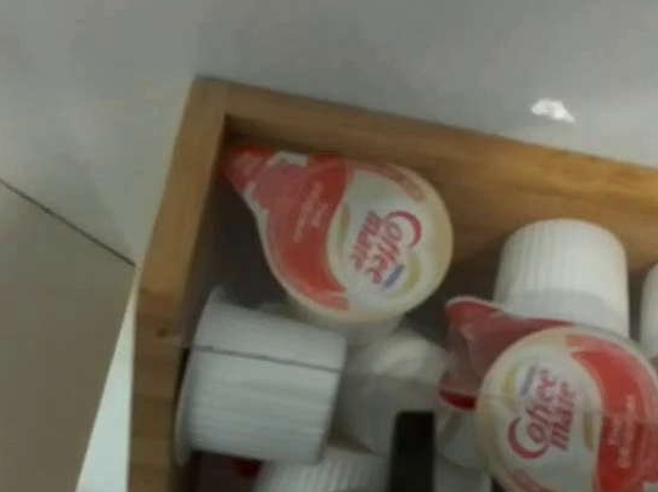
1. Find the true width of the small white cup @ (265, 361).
29mm
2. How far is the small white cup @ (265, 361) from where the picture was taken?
170mm
